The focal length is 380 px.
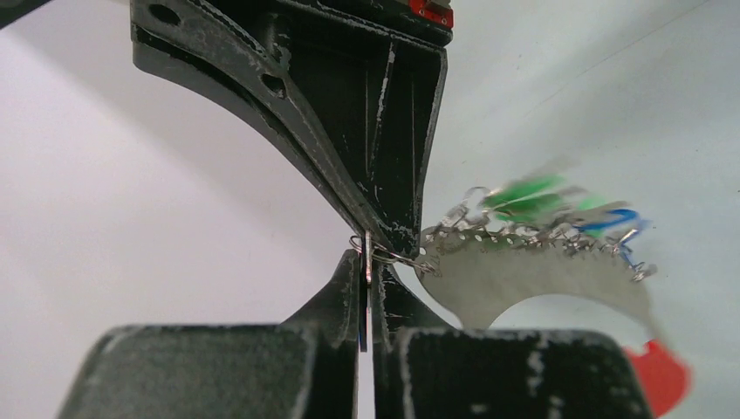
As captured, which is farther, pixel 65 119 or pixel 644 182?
pixel 65 119

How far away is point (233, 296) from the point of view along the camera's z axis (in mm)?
602

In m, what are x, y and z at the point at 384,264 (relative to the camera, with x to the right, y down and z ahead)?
(0.004, 0.018, 0.126)

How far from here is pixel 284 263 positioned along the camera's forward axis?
64.1 cm

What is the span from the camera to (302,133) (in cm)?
12.6

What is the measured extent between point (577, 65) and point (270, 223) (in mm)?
494

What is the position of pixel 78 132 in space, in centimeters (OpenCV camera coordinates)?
(-43.2, -11.4, 54.5)

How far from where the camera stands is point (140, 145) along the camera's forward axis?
57.7cm

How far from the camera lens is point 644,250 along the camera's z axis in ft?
1.024

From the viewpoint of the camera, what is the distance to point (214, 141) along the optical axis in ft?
2.038

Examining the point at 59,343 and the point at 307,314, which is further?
the point at 59,343

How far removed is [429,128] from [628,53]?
282 mm

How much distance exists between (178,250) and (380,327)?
0.589 metres

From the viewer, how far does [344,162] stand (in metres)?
0.130

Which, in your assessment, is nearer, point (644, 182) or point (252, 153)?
point (644, 182)

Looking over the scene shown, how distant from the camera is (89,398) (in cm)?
3.1

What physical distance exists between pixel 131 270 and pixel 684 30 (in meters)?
0.688

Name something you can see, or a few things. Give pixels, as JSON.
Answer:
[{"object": "red keyring", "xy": [659, 377]}]
